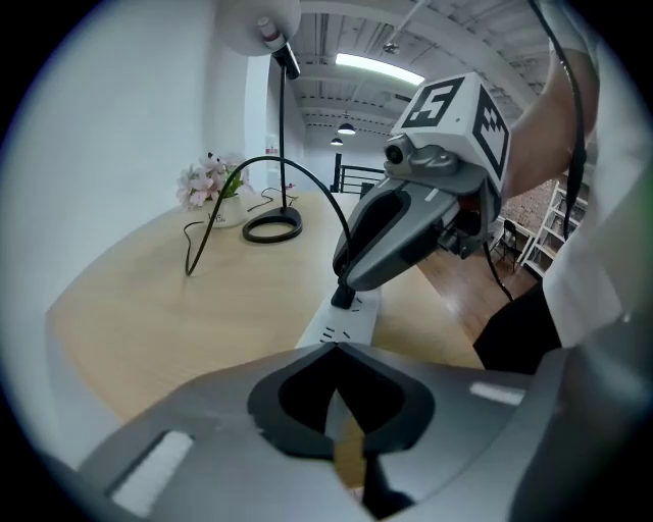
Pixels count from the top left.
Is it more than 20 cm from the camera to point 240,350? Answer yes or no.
no

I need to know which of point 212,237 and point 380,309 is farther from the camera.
point 212,237

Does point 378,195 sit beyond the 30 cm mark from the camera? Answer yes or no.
no

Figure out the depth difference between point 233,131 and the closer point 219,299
56.4 cm

